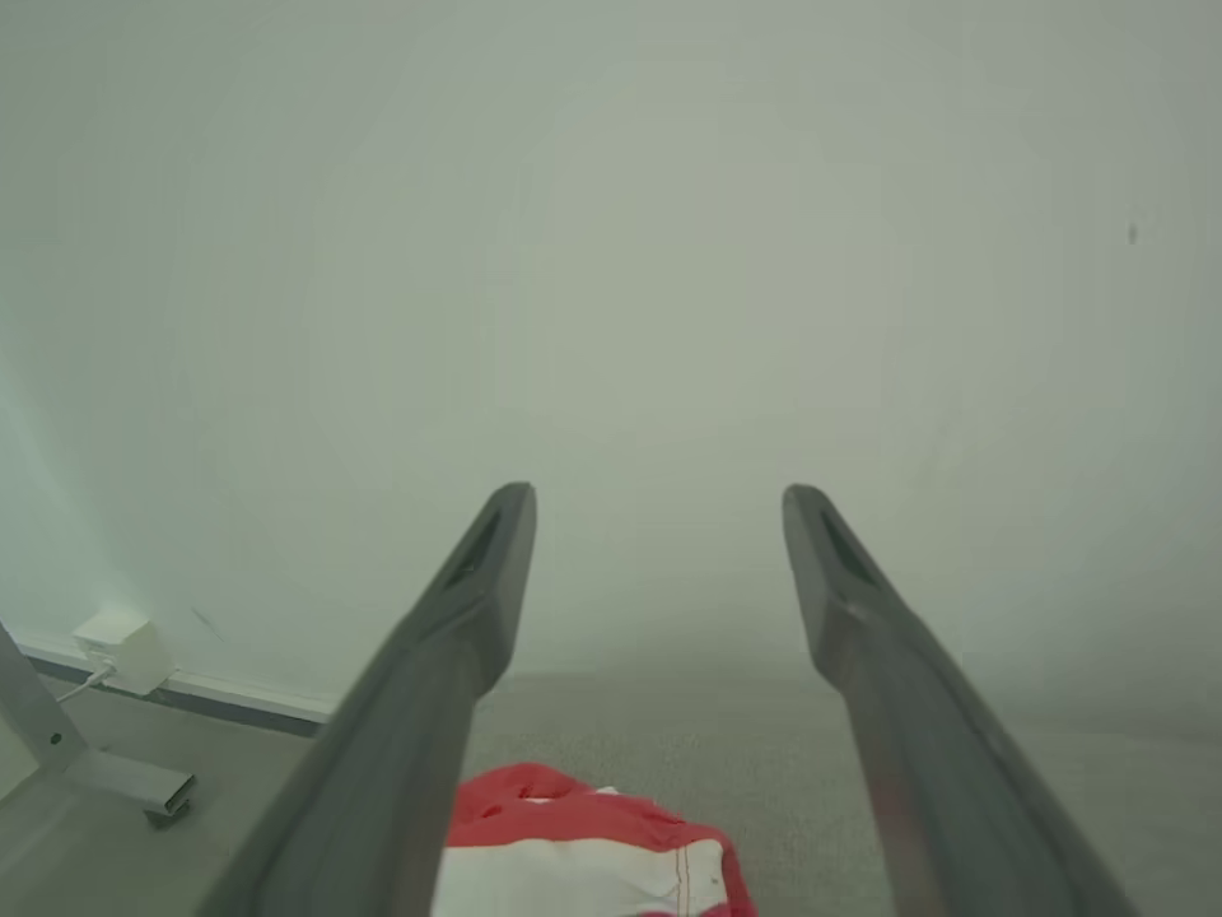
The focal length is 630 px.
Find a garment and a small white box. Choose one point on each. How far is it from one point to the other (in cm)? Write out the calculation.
Garment: pixel (621, 861), depth ≈ 21.1 cm
Small white box: pixel (119, 638), depth ≈ 73.4 cm
Difference across the image ≈ 62.5 cm
Depth difference = 73.4 - 21.1 = 52.3 cm
Total distance = sqrt(difference across the image^2 + depth difference^2) = sqrt(62.5^2 + 52.3^2) = 81.5 cm
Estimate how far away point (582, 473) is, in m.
0.494
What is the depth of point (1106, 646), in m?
0.427
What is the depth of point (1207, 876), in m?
0.255
